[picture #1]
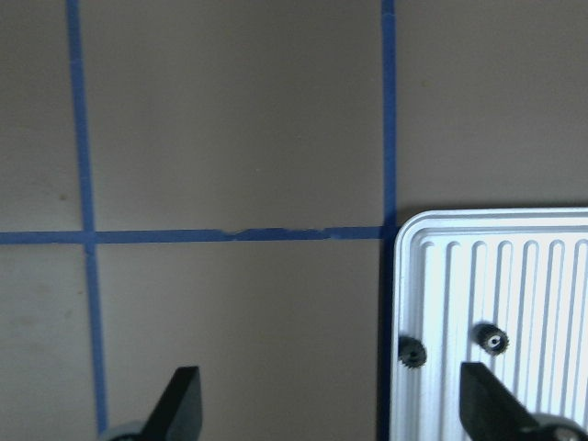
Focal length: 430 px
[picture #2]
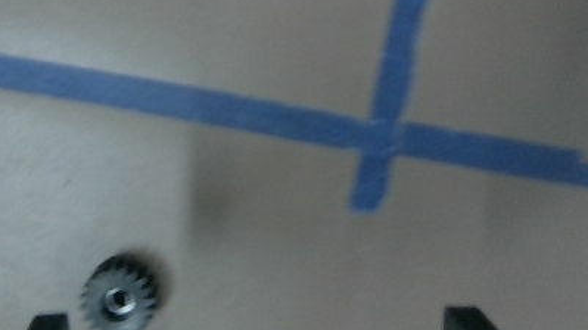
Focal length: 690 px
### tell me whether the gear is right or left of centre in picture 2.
left

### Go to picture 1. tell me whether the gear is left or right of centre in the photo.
right

